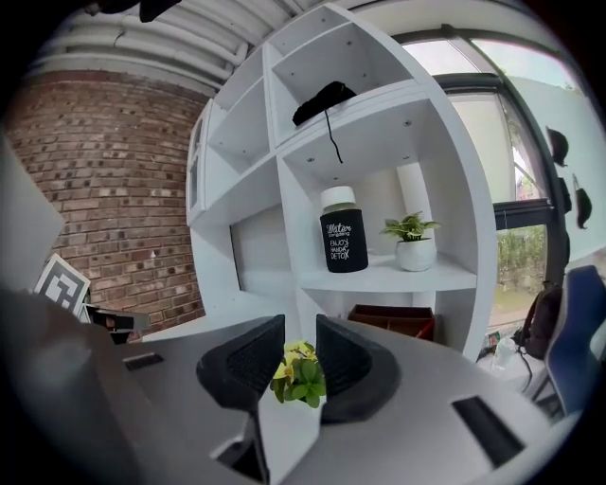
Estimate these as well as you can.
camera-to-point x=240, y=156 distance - 61.7 centimeters
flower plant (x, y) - x=300, y=374
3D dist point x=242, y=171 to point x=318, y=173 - 49.6 centimeters
